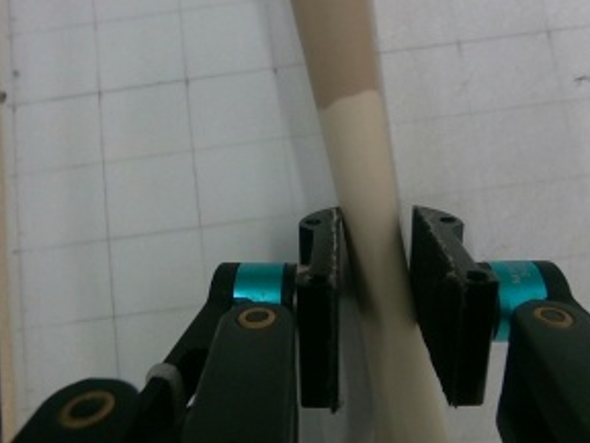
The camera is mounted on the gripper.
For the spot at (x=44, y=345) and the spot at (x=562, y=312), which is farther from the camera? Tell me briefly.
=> The spot at (x=44, y=345), it's more distant.
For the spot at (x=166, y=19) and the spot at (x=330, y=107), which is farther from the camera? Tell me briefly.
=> The spot at (x=166, y=19), it's more distant.
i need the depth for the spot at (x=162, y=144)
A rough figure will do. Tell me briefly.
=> Roughly 12 cm from the viewpoint.
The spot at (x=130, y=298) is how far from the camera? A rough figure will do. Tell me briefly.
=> The spot at (x=130, y=298) sits about 11 cm away.
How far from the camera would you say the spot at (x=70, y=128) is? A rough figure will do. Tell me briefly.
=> I'd say 12 cm.
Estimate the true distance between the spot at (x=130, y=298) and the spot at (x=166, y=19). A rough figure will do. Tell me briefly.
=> Around 7 cm, point to point.
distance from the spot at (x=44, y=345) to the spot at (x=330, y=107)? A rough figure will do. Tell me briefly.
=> Close to 9 cm.
